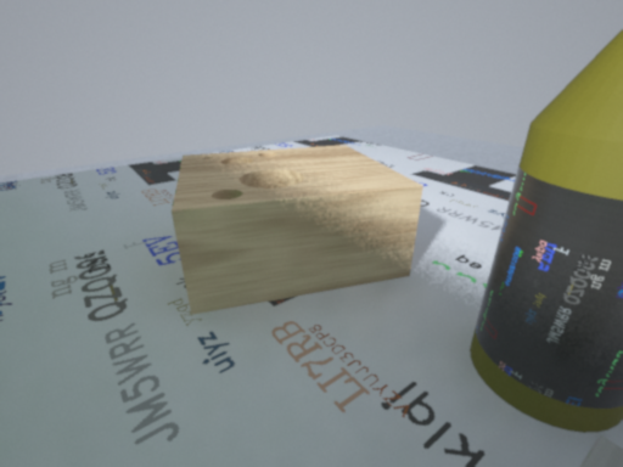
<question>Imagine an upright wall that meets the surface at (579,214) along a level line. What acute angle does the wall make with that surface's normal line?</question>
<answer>90°</answer>
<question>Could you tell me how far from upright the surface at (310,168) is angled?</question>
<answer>90°</answer>
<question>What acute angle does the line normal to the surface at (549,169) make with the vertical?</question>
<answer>90°</answer>
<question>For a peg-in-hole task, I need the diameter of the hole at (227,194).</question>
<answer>0.018 m</answer>
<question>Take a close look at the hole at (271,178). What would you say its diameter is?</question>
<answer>0.044 m</answer>
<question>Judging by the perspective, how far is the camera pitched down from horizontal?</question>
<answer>26°</answer>
